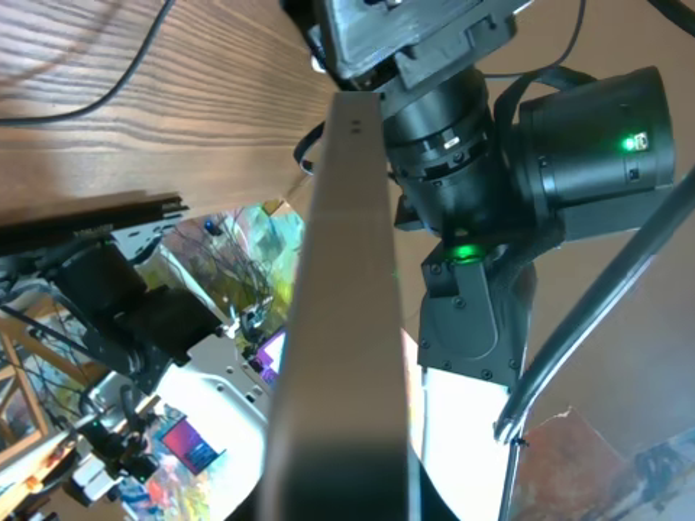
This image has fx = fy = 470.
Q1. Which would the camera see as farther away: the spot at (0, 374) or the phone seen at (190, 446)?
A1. phone seen at (190, 446)

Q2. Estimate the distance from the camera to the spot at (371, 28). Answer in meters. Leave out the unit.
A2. 0.140

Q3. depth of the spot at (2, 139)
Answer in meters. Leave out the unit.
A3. 0.285

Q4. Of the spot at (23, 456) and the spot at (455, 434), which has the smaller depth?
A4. spot at (455, 434)

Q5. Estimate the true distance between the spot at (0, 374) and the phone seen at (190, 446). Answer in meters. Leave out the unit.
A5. 1.183

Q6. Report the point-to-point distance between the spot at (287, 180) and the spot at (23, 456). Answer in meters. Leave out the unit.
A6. 1.342

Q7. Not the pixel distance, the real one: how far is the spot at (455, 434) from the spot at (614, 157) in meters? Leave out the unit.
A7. 0.181

